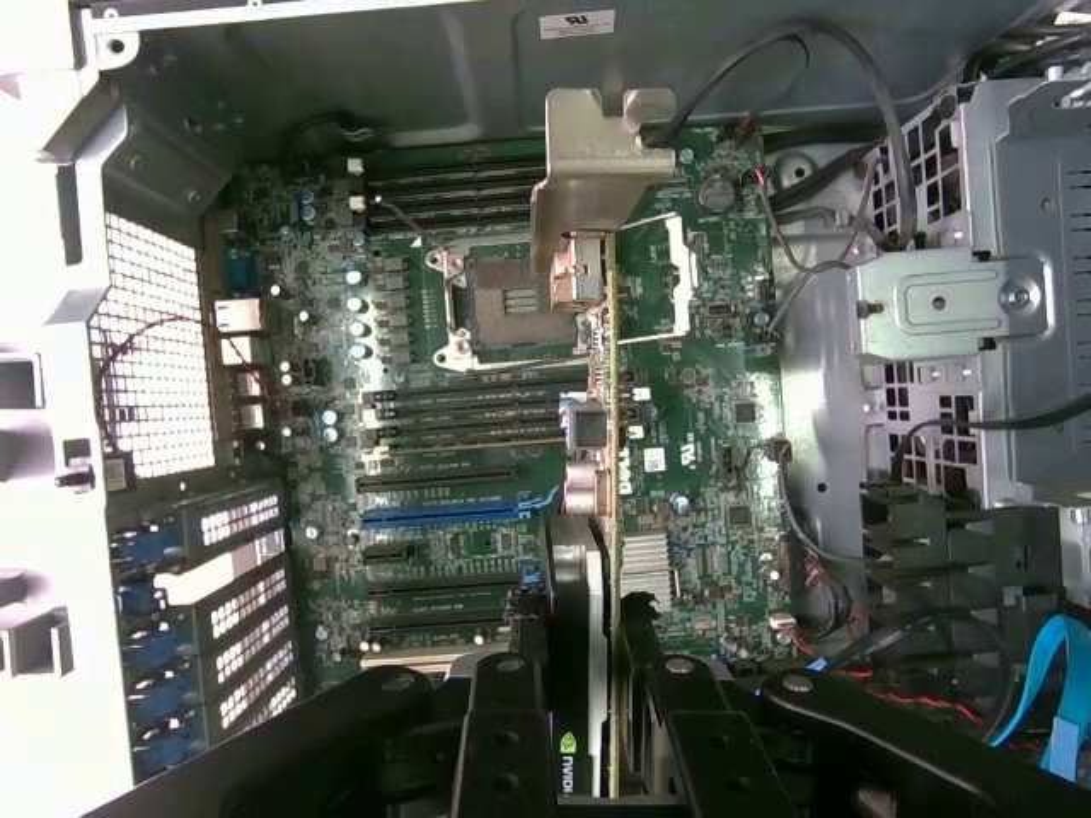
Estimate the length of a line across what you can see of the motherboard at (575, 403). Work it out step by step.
Real span ≈ 28.3 cm
Edges: (277, 425), (777, 389)
Apparent span = √((777 - 277)² + (425 - 389)²) = 501 px
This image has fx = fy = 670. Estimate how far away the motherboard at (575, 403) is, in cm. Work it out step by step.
Depth = focal length × real span / apparent span = 670 × 28.3 / 501 = 37.8 cm
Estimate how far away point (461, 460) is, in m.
0.38
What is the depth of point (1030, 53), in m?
0.30
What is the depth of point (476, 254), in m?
0.38
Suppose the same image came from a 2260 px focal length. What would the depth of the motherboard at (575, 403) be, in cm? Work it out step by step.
Depth = focal length × real span / apparent span = 2260 × 28.3 / 501 = 127.7 cm
